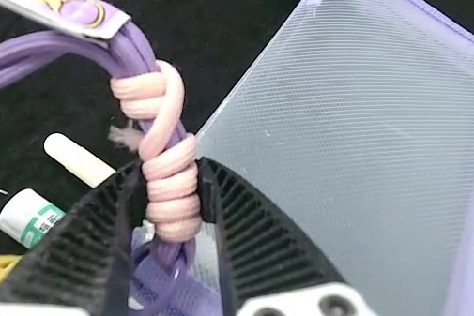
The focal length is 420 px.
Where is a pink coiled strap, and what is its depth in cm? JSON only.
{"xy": [151, 95], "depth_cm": 11.1}
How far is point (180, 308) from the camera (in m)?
0.151
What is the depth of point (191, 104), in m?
0.229
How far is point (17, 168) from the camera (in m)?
0.206
